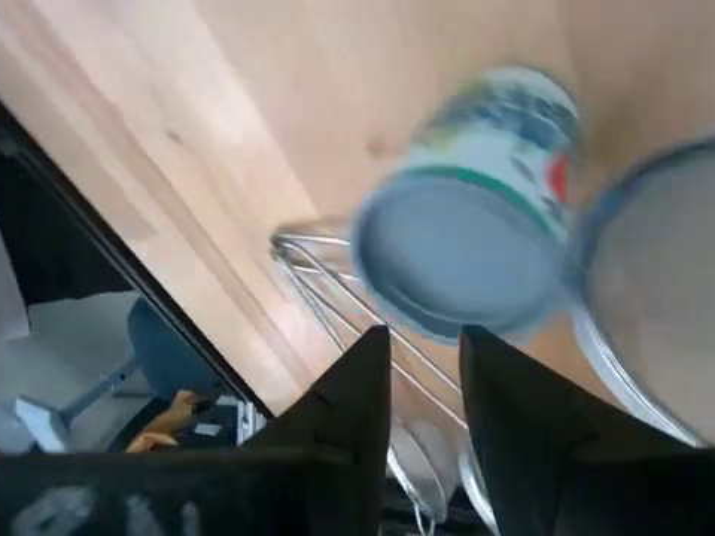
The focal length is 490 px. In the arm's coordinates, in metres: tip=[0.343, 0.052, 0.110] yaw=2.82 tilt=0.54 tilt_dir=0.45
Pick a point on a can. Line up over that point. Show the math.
Can: at (468, 224)
Spot straight below the gripper: (467, 265)
Offset right in the picture ≈ -0.002 m
Offset up in the picture ≈ 0.012 m
Picture right, in the arm's axes = (cos(yaw), sin(yaw)) = (cos(2.82), sin(2.82)) = (-0.949, 0.316)
Picture up, in the arm's axes = (-sin(yaw), cos(yaw)) = (-0.316, -0.949)
Move = offset right × picture right + offset up × picture up = -0.002 × (-0.949, 0.316) + 0.012 × (-0.316, -0.949) = (-0.002, -0.012) m
New position = tip + move = (0.343, 0.052) + (-0.002, -0.012) = (0.341, 0.040) m
Distance to move = √((-0.002)² + (-0.012)²) = 0.012 m
Lined up already (within 0.02 m)? 0.012 < 0.02, so yes
